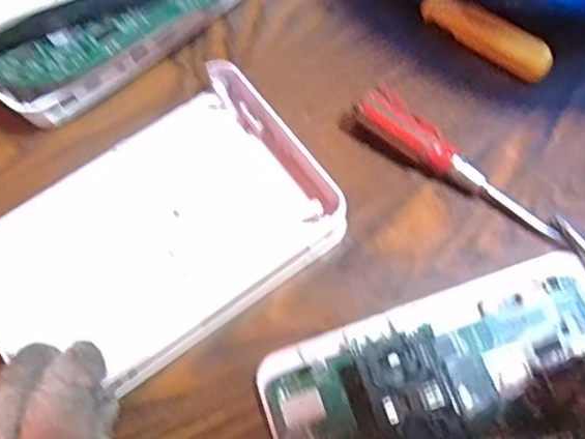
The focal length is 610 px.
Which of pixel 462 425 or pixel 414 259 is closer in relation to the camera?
pixel 462 425

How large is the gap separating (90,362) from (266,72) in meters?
0.197

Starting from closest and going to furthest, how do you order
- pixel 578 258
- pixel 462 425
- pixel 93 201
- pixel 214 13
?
pixel 462 425, pixel 578 258, pixel 93 201, pixel 214 13

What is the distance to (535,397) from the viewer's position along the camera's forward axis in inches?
11.26

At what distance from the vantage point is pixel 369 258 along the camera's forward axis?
0.327 meters

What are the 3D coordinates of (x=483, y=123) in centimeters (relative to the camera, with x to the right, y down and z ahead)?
(11.0, -5.5, 35.2)

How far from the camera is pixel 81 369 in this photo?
27.1cm

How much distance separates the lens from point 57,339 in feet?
1.001

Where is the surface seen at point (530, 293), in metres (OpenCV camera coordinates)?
(0.119, 0.037, 0.303)

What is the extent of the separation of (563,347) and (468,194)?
0.306 ft

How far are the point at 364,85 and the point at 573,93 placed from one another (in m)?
0.122

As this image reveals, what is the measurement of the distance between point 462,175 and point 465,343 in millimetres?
92

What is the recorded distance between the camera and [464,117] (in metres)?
0.353

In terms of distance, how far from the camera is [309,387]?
0.294 m

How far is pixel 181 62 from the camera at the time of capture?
0.380 meters

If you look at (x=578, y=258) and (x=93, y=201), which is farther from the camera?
(x=93, y=201)

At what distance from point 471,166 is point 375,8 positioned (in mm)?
126

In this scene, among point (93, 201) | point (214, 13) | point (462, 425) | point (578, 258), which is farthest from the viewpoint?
point (214, 13)

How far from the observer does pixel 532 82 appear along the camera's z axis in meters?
0.357

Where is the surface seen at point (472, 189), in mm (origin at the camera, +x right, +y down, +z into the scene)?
(99, -16, 333)

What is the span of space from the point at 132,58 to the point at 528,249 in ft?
0.821

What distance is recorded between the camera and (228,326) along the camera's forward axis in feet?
1.029

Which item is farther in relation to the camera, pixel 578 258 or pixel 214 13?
pixel 214 13
